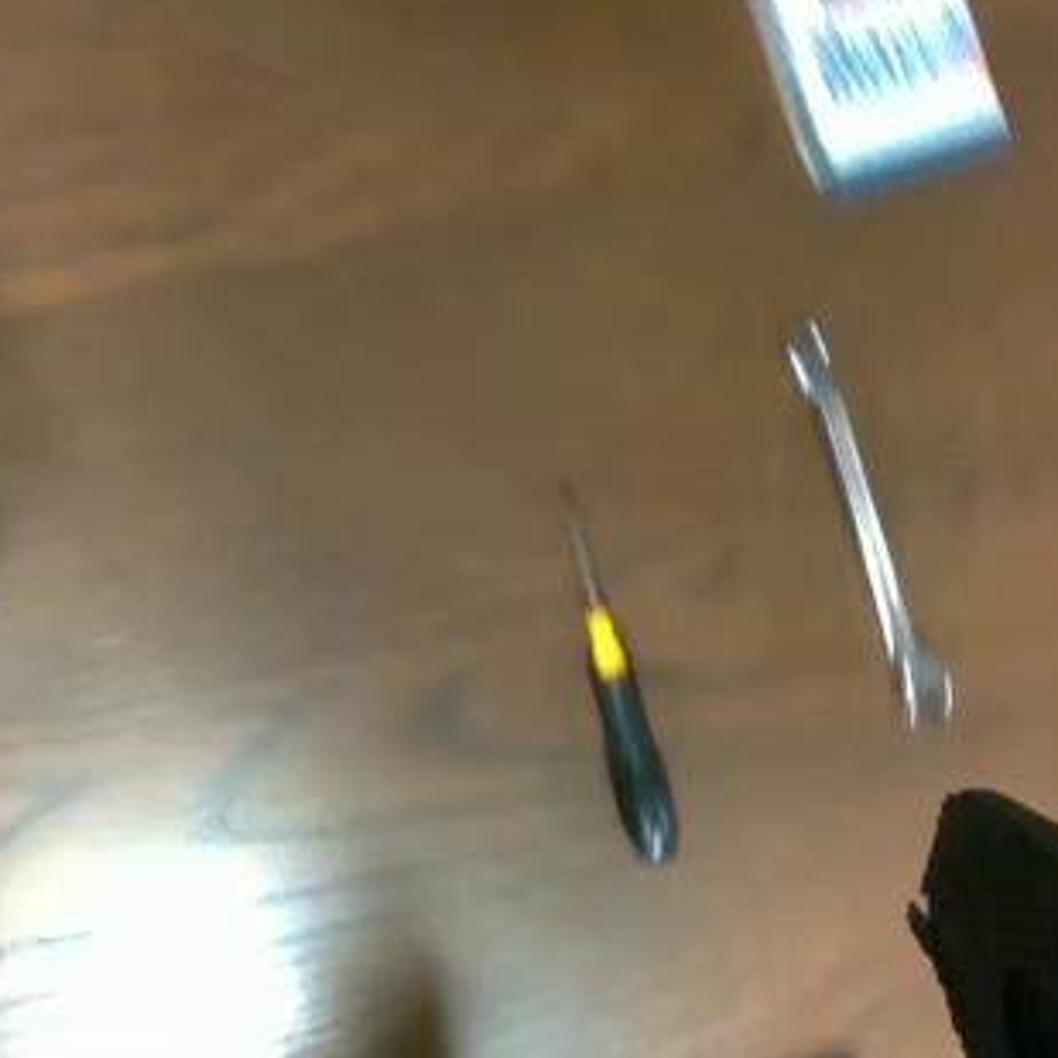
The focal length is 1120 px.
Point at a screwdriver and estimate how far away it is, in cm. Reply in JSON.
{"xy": [624, 727], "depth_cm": 43.9}
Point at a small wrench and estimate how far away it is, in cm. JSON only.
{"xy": [922, 676], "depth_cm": 45.8}
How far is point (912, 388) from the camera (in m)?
0.462
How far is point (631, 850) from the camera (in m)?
0.452
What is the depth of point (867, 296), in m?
0.461
